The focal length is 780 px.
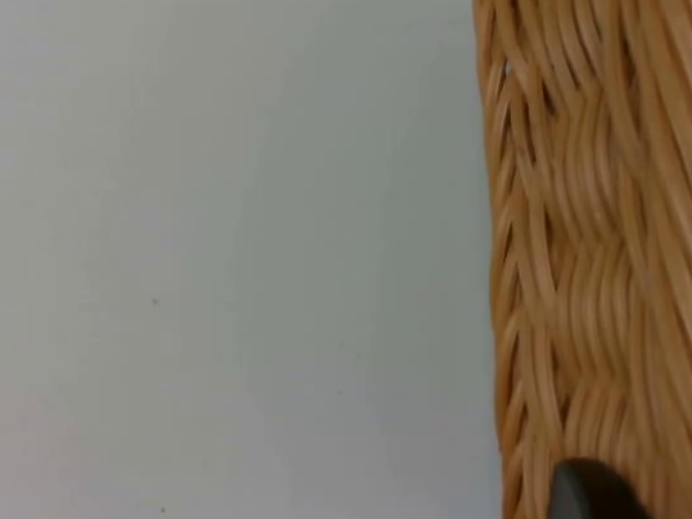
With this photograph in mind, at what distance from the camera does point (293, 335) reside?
244 millimetres

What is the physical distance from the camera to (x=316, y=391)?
0.801 feet

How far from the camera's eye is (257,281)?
9.50 inches

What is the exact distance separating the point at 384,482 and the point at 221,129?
12.2 cm

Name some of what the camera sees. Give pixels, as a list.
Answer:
- woven wall (604, 258)

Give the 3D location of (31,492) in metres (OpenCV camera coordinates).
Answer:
(-0.082, 0.061, 0.205)

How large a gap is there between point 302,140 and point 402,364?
0.080 m

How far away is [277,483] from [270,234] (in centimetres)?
7.6

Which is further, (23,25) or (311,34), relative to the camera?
(311,34)

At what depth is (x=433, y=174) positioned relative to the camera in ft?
0.906

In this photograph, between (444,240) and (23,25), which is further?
(444,240)

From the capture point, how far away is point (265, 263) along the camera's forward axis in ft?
0.798

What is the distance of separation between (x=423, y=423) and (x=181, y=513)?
0.083 meters

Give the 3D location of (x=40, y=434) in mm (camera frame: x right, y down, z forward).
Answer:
(-80, 46, 208)

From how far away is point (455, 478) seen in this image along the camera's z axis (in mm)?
262

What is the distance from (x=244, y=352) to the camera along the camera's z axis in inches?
9.29

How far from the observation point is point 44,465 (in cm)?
20.7
